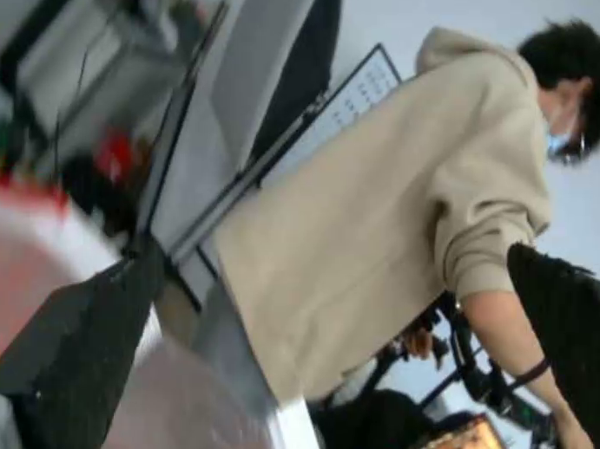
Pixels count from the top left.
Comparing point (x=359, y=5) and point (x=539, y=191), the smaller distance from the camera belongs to point (x=539, y=191).
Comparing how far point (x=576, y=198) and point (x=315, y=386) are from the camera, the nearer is point (x=315, y=386).
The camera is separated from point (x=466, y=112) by seventy-six centimetres.
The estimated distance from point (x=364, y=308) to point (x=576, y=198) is two hundred nineteen centimetres.
